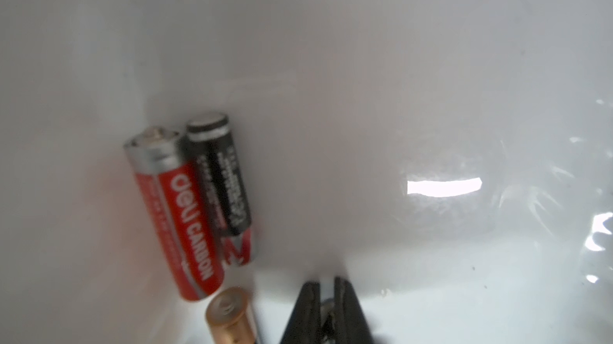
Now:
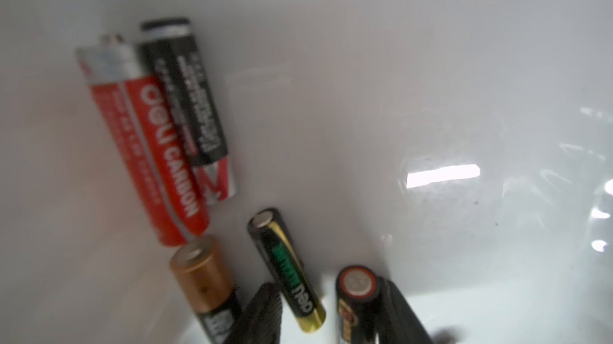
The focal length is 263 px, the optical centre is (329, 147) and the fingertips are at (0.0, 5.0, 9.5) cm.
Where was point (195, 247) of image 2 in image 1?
[226, 304]
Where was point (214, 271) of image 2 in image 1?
[245, 325]
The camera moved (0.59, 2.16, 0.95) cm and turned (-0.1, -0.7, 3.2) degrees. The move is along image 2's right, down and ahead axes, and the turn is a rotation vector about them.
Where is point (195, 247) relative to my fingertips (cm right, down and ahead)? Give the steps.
Same point in image 1: (226, 304)
Lens distortion: small, but non-square pixels can throw off triangulation
Depth by eye ~ 8.0 cm
Right of the camera = (x - centre x) * depth / focal length = (195 - 329) * 8.0 / 263 = -4.1 cm
Down from the camera = (y - centre y) * depth / focal length = (247 - 147) * 8.0 / 263 = 3.0 cm
From the fingertips = (right, down, depth) - fingertips = (-4.1, 3.0, 8.0) - (0.0, 5.0, 9.5) = (-4.1, -2.0, -1.5) cm
Is that point where the fingertips would close? no
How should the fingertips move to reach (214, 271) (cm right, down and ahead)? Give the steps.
Same point in image 1: (245, 325)
Lens distortion: small, but non-square pixels can throw off triangulation
Depth by eye ~ 8.0 cm
Right of the camera ~ -3.5 cm
Down from the camera ~ 3.6 cm
From the fingertips = (right, down, depth) - fingertips = (-3.5, 3.6, 8.0) - (0.0, 5.0, 9.5) = (-3.5, -1.4, -1.5) cm
Is that point where the fingertips would close? no
